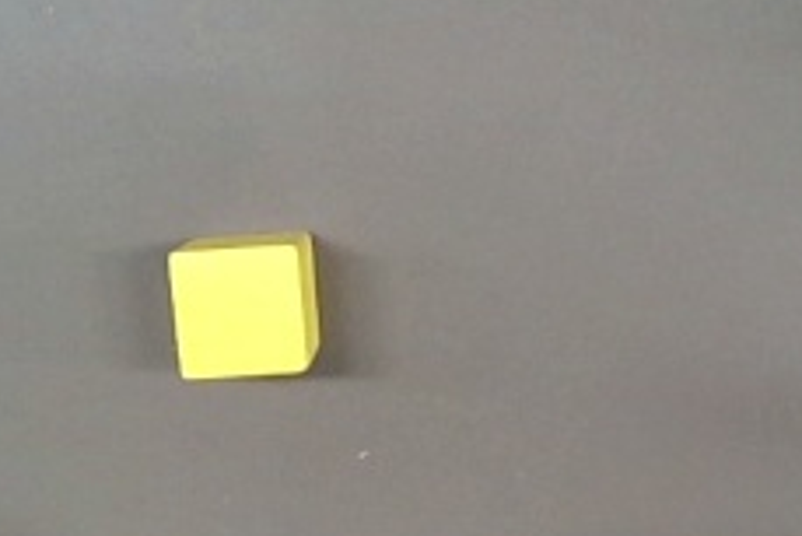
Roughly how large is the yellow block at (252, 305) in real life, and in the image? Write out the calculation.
True size ≈ 5.3 cm
Opposite edges: (175, 311), (315, 301)
Size in pixels = √((315 − 175)² + (311 − 301)²) = 140 px
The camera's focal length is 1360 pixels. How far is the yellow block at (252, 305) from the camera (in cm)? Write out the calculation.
Depth = focal length × true size ÷ size in pixels = 1360 × 5.3 ÷ 140 = 51.5 cm
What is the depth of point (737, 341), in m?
0.566
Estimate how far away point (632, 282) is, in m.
0.563
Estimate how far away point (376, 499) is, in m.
0.580
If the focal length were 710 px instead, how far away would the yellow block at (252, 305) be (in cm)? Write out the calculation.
Depth = focal length × true size ÷ size in pixels = 710 × 5.3 ÷ 140 = 26.9 cm
